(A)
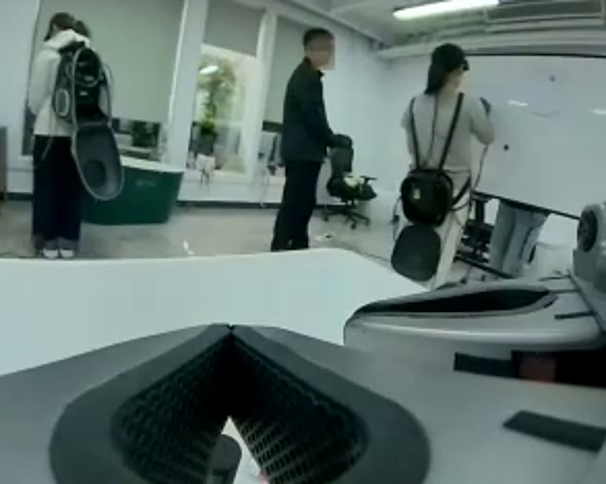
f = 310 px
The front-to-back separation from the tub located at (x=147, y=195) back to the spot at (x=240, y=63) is 81 cm.
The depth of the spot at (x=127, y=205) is 242 cm.
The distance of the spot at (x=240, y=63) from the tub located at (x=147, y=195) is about 206 cm.
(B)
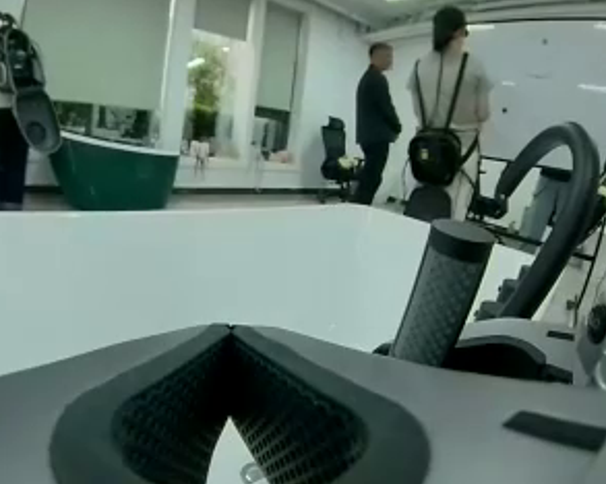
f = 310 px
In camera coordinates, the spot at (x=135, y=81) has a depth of 266 cm.
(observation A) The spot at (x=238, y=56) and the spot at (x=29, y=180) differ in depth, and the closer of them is the spot at (x=29, y=180).
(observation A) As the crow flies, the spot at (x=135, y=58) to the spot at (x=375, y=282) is 317 cm.
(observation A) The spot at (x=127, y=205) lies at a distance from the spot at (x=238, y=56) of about 226 cm.
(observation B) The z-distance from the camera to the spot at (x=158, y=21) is 253 cm.
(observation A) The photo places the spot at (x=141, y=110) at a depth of 286 cm.
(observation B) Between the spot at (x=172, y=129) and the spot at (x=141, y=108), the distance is 42 cm.
